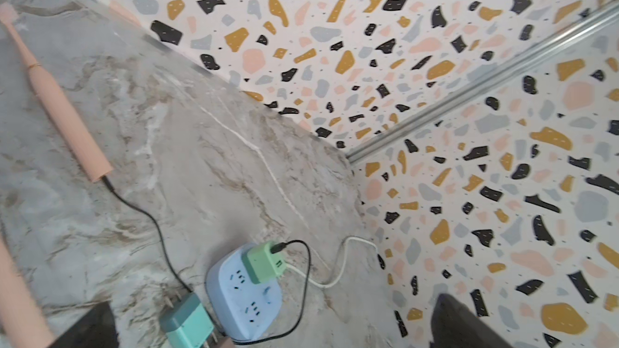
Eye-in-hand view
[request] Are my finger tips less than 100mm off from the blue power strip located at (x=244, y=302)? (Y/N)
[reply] N
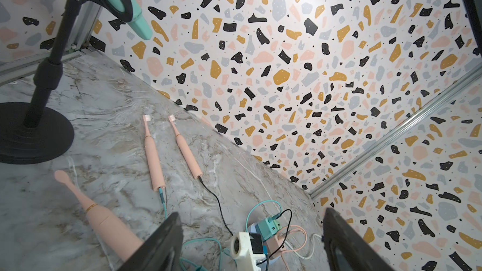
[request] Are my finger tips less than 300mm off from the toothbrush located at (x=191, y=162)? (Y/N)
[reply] N
